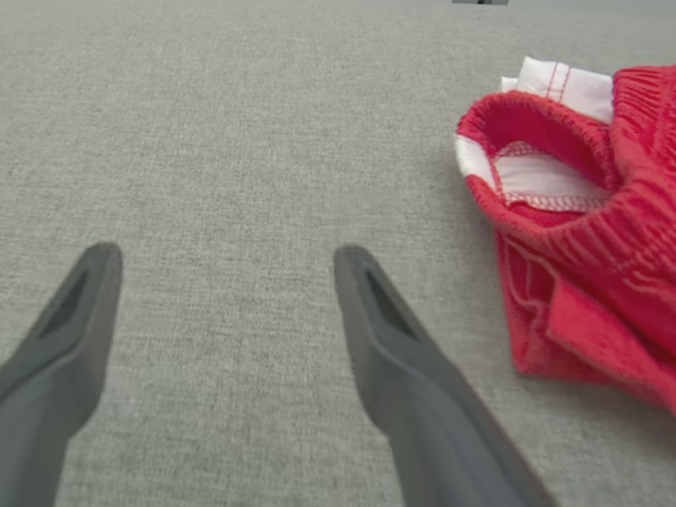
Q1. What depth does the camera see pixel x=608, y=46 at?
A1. 0.330 m

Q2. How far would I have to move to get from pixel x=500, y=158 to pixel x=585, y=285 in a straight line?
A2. 0.071 m

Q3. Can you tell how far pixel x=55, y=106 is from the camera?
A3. 0.246 m

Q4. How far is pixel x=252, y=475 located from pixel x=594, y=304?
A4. 0.095 m

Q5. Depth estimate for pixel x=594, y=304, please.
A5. 0.152 m

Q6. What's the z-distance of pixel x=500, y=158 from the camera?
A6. 0.212 m

